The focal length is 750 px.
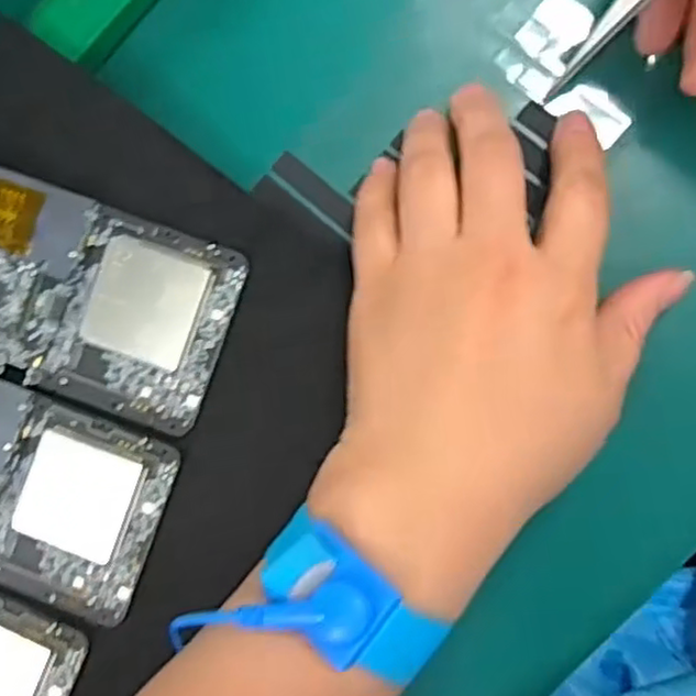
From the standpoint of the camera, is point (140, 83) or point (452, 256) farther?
point (140, 83)

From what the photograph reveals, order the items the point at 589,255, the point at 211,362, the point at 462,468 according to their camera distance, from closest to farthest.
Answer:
the point at 462,468
the point at 589,255
the point at 211,362

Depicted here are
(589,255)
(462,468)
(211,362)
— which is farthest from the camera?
(211,362)

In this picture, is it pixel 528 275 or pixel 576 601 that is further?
pixel 576 601

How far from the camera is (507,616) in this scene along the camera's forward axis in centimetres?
28.5

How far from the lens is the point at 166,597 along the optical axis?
0.913 ft

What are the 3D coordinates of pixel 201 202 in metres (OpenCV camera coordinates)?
(-0.056, -0.056, 0.282)

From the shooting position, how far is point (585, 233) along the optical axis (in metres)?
0.248

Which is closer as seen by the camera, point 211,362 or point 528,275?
point 528,275

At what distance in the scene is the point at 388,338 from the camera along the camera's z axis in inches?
9.32

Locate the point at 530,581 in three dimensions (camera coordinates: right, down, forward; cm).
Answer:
(6.7, 8.7, 28.7)

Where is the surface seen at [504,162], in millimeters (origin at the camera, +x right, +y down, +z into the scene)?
(51, -61, 252)

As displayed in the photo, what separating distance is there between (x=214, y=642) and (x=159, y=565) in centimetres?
5.7

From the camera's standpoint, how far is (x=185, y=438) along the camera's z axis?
27.7cm

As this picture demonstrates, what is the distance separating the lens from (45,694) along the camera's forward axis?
0.273m

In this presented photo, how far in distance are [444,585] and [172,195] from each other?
17.1 centimetres

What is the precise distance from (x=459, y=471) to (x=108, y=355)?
0.138 meters

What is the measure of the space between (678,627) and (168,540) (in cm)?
24.5

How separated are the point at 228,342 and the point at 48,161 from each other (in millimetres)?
98

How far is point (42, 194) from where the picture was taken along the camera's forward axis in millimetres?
270

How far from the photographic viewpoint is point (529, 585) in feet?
0.940

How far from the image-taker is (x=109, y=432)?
0.274 meters

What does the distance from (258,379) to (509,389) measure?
97mm
